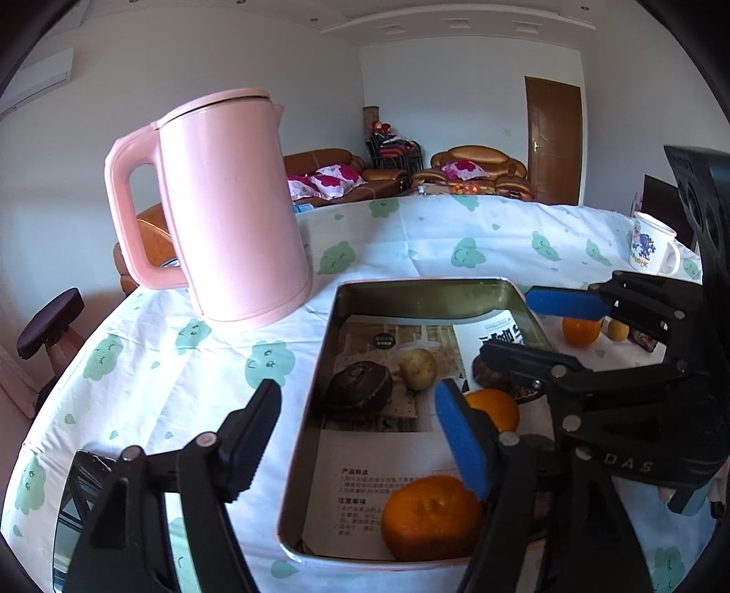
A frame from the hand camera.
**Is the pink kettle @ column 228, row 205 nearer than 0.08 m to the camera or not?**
no

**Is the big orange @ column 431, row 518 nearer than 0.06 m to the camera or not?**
no

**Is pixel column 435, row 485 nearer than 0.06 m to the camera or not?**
no

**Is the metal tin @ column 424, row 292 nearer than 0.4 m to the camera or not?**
yes

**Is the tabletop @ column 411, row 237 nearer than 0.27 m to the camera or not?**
no

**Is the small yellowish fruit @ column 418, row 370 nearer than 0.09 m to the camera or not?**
no

